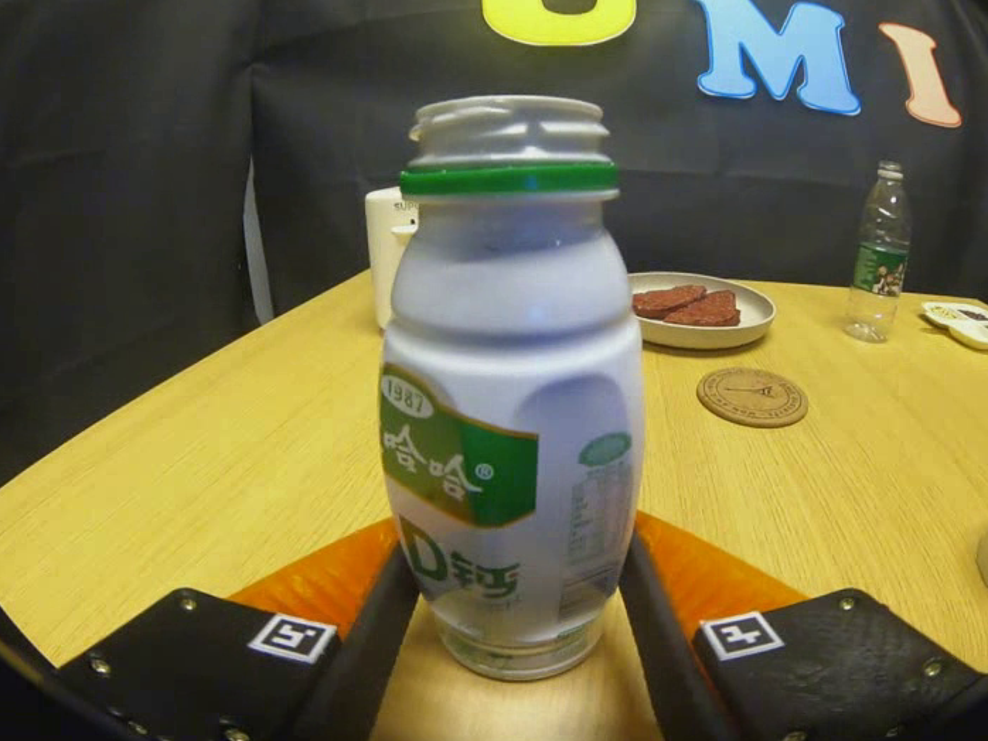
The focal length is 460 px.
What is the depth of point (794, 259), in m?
0.704
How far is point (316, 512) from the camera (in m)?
0.207
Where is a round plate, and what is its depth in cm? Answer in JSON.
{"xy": [680, 335], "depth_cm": 39.7}
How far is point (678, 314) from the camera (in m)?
0.458
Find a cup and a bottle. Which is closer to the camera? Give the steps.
Cup: at (391, 215), depth ≈ 37.9 cm
Bottle: at (510, 340), depth ≈ 7.6 cm
Depths: 7.6 < 37.9
Closer: bottle
